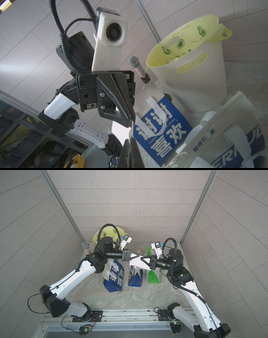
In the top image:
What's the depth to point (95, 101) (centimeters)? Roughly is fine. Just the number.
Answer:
18
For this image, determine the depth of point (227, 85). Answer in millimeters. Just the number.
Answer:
438
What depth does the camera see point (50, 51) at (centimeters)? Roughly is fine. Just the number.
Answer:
61
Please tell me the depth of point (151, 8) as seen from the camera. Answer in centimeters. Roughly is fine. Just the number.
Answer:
64
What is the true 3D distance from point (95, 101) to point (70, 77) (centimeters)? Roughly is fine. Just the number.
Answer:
63
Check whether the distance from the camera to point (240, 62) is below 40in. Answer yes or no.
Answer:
yes
